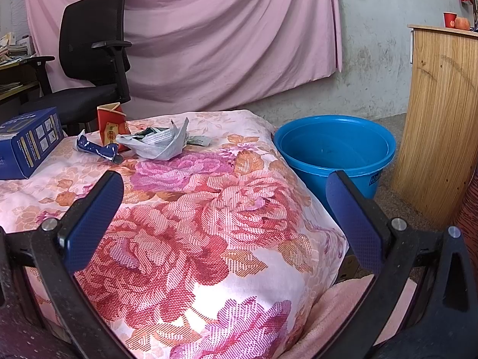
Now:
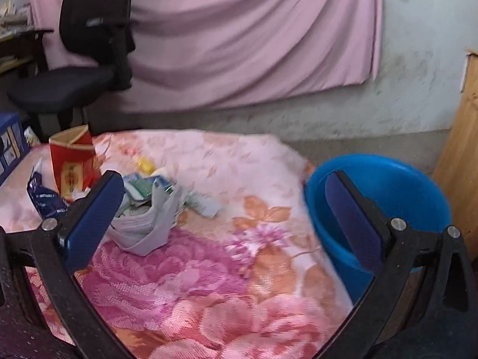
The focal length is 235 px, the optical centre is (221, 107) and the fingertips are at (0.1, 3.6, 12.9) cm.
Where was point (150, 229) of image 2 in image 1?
[171, 139]
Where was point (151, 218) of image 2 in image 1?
[172, 132]
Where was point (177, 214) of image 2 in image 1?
[185, 140]
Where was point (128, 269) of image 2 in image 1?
[159, 167]
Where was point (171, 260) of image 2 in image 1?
[185, 162]
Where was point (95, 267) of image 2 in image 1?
[136, 171]
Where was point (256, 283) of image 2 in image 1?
[239, 166]
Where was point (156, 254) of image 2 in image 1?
[175, 160]
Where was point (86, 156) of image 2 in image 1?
[121, 120]
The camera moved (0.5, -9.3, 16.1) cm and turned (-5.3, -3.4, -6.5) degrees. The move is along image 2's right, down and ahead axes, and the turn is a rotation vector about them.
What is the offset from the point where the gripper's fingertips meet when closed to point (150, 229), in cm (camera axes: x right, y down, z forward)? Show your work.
In image 1: (171, 139)
Lens distortion: too large to triangulate
Depth ≈ 17.2 cm
Right of the camera ≈ -6.0 cm
Down from the camera ≈ 10.3 cm
Offset = (right, down, depth) - fingertips = (-6.0, 10.3, 17.2) - (0.1, 3.6, 12.9) = (-6.1, 6.7, 4.3) cm
Between the fingers? no
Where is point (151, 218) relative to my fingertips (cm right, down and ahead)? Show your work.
In image 1: (172, 132)
Lens distortion: too large to triangulate
Depth ≈ 17.6 cm
Right of the camera ≈ -5.9 cm
Down from the camera ≈ 9.4 cm
Offset = (right, down, depth) - fingertips = (-5.9, 9.4, 17.6) - (0.1, 3.6, 12.9) = (-6.0, 5.8, 4.7) cm
Between the fingers? no
